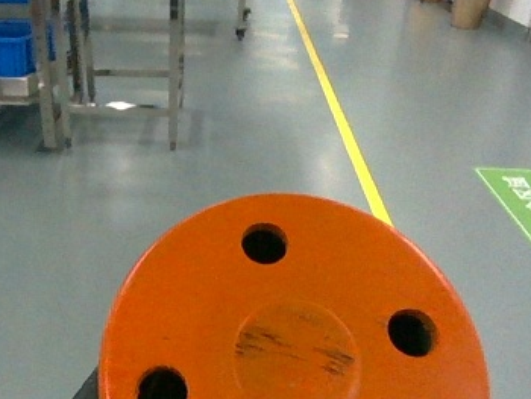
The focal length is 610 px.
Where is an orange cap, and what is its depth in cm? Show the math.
Location: (295, 378)
Edges: (100, 388), (487, 388)
Apparent size = 487 - 100 = 387 px
Physical size ≈ 4.5 cm
Distance = focal length * physical size / apparent size = 610 * 4.5 / 387 = 7.1 cm
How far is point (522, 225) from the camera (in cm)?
217.7
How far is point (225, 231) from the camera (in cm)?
7.1
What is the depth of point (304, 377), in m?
0.068
